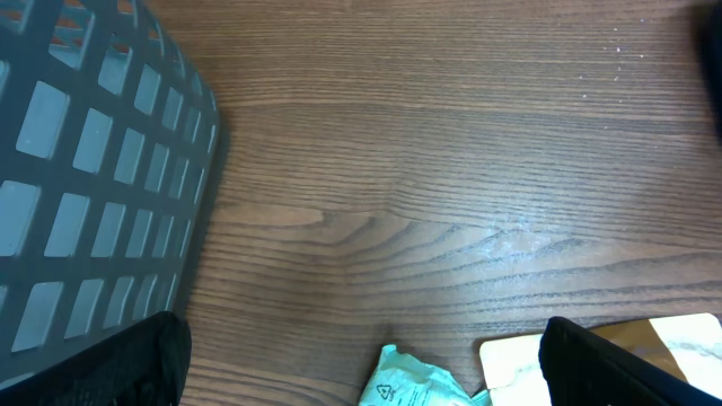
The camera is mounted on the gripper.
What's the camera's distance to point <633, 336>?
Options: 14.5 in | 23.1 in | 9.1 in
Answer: 9.1 in
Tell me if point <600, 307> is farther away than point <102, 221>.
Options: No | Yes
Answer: Yes
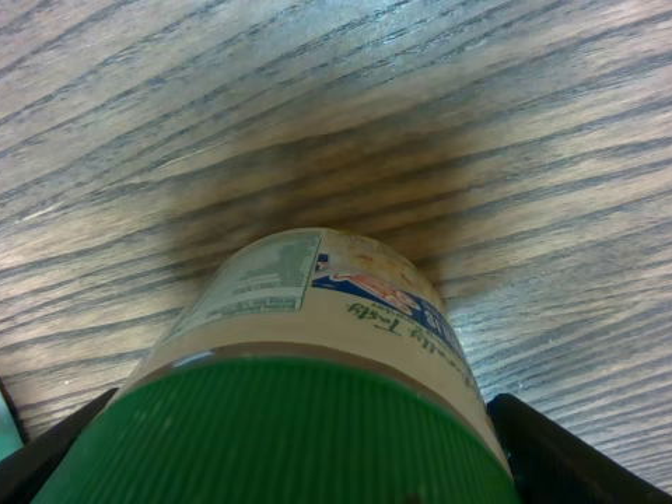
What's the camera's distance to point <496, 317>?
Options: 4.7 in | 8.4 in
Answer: 4.7 in
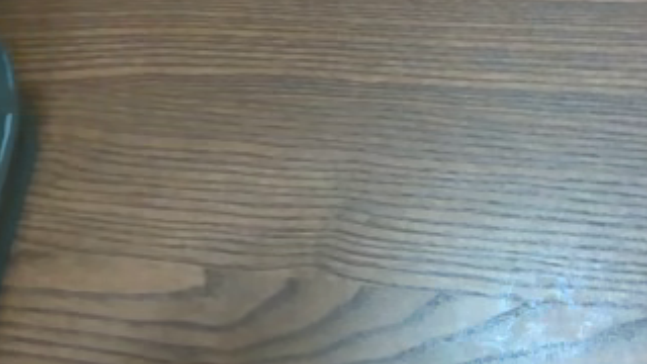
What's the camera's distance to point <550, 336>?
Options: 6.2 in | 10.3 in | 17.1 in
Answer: 10.3 in
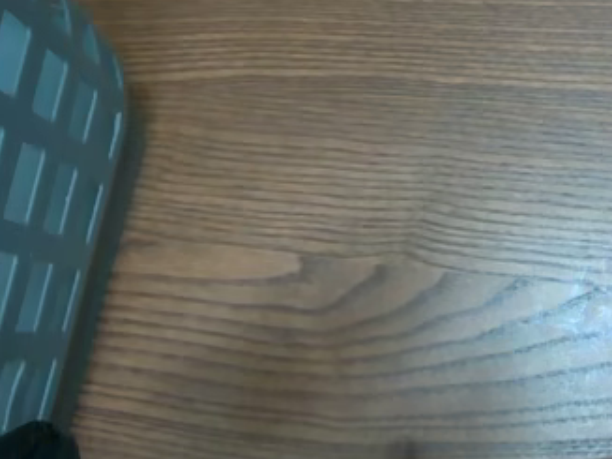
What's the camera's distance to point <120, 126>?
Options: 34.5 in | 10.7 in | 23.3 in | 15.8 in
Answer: 10.7 in
